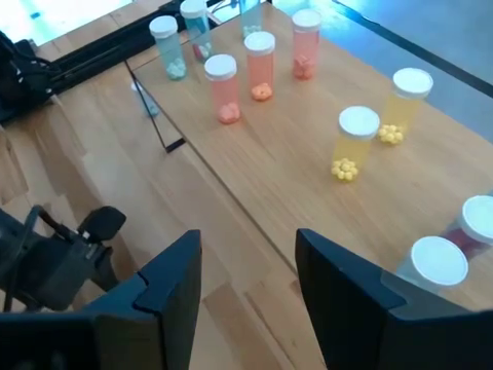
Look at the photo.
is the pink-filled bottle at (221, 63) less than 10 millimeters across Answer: no
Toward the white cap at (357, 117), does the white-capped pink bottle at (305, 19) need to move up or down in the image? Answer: down
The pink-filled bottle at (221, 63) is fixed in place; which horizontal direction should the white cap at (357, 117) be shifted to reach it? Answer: left
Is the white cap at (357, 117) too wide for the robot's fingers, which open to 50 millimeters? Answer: no
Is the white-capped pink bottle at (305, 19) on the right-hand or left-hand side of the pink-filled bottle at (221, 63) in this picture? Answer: right
